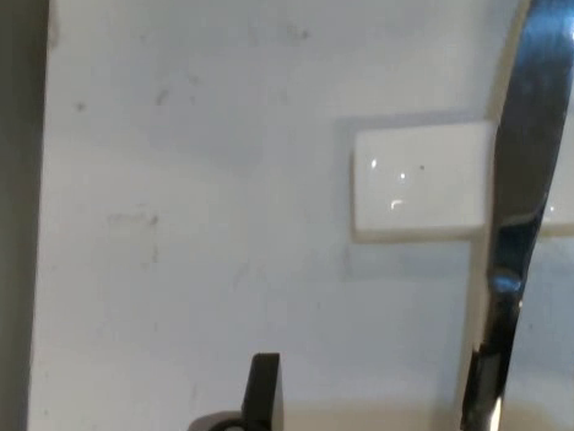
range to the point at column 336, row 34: 25 cm
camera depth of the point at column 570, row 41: 22 cm
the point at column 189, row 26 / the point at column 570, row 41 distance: 13 cm
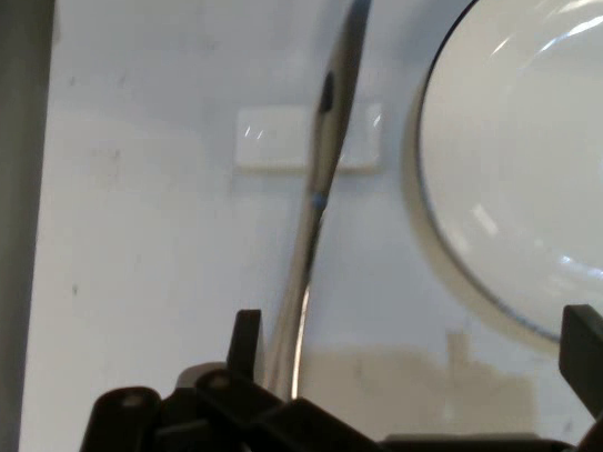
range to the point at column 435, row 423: 31 cm
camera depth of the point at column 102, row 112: 37 cm
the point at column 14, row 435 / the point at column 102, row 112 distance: 19 cm
